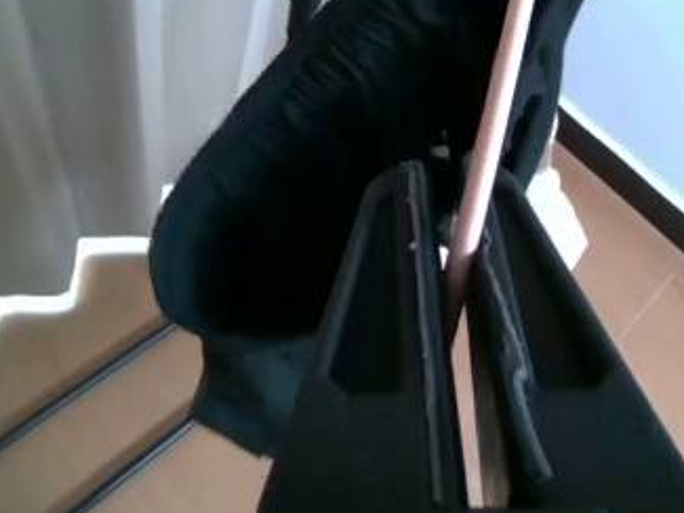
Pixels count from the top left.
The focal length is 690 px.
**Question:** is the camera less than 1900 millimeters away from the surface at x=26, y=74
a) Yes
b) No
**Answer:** a

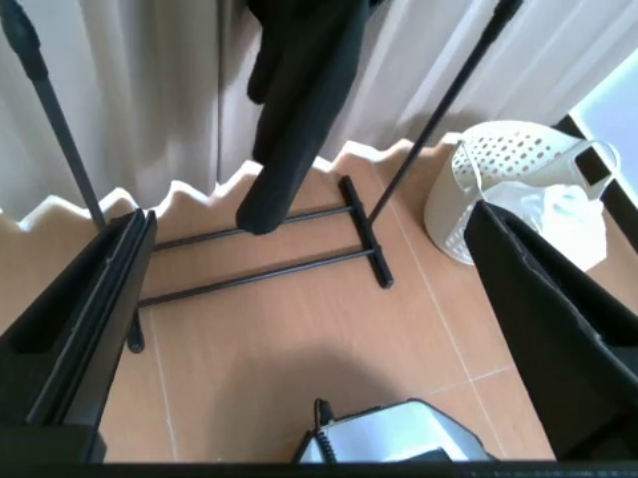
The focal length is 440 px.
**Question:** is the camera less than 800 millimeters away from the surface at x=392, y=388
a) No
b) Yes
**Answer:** a

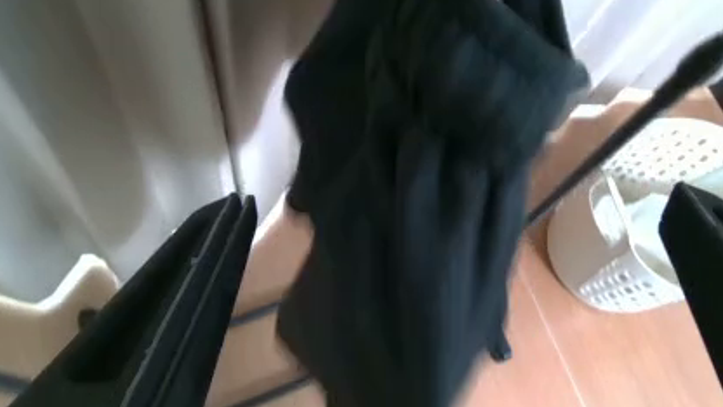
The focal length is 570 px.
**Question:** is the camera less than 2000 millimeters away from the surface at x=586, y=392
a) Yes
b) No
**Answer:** a

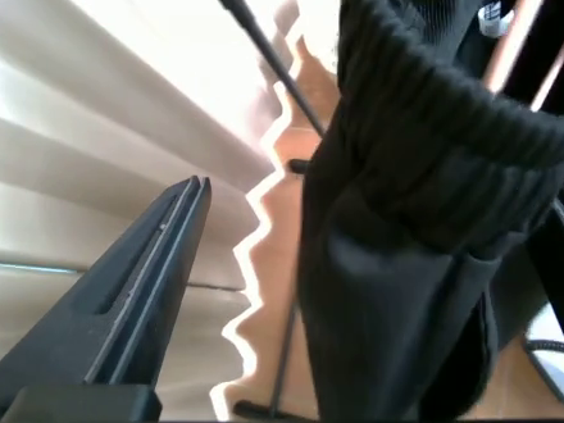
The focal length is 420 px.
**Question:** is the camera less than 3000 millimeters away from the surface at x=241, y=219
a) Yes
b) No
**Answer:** a

